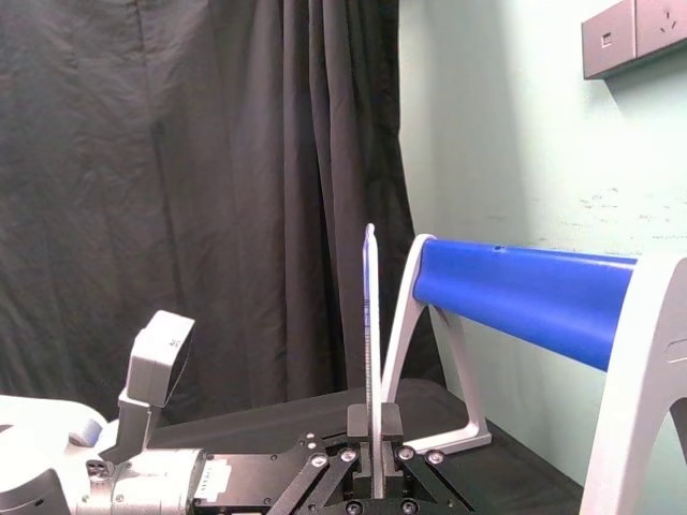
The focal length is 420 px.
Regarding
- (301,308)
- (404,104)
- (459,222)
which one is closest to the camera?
(301,308)

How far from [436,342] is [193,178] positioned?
78.7cm

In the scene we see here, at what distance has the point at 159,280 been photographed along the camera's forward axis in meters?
1.168

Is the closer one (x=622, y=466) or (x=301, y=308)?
(x=622, y=466)

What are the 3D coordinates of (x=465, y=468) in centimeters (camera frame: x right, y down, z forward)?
(13.8, 24.1, 49.4)

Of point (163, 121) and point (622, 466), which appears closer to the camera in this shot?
point (622, 466)

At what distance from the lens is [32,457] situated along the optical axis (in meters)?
0.287

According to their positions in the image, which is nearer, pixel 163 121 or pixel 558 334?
pixel 558 334

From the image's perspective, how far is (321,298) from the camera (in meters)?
1.012

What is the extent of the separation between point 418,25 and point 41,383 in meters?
1.465

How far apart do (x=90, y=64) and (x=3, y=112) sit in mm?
274

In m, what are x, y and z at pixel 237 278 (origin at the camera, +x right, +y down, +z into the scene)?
(-0.301, 0.039, 1.154)

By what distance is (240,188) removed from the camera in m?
1.126

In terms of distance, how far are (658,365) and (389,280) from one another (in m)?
0.763

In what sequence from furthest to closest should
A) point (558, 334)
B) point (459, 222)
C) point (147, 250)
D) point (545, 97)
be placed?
point (147, 250)
point (459, 222)
point (545, 97)
point (558, 334)

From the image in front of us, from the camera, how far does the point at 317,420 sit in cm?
64.0

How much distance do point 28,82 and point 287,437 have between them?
46.42 inches

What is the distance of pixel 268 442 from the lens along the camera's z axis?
1.929 ft

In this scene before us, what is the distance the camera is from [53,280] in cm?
117.2

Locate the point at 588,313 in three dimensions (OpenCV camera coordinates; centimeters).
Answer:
(15.2, 3.1, 26.6)

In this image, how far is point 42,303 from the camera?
1.178 metres

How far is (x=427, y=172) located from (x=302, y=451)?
100.2 cm

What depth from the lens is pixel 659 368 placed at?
223mm
